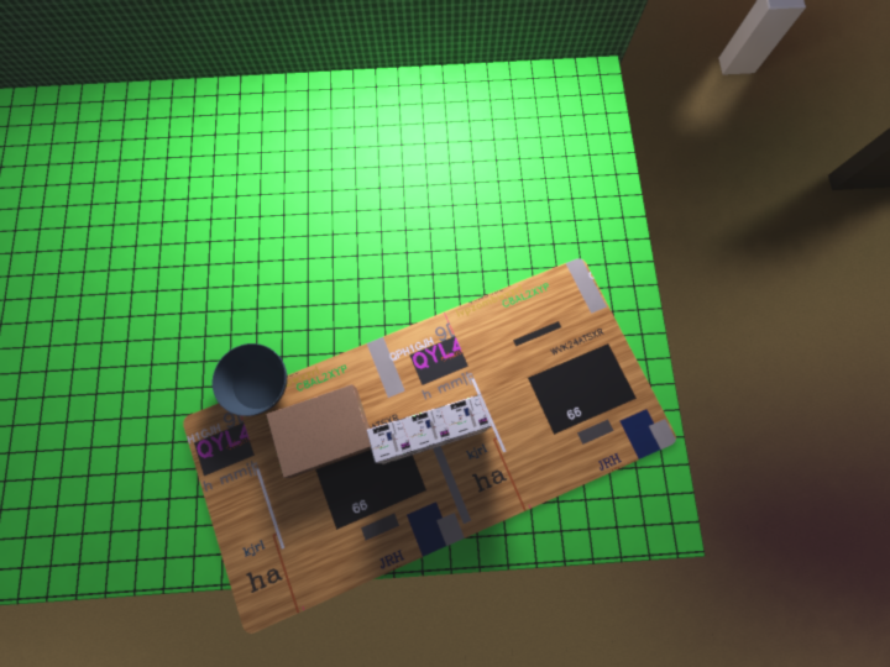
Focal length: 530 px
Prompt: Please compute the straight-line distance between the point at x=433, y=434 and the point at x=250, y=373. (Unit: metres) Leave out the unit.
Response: 0.322

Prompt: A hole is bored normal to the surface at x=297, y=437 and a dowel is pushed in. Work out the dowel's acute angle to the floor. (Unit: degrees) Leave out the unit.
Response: 90

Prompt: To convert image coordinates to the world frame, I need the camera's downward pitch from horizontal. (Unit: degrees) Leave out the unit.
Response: 76

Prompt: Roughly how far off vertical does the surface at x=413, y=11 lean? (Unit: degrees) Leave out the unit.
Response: 0

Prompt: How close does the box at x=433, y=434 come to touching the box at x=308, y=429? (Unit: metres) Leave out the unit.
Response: 0.006

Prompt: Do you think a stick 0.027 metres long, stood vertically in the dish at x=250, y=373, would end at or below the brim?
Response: yes

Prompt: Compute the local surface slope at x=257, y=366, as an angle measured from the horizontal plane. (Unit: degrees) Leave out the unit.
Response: 1

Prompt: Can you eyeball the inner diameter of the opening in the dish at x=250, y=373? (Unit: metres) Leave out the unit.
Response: 0.106

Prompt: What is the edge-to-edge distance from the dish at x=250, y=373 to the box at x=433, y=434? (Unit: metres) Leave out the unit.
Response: 0.147

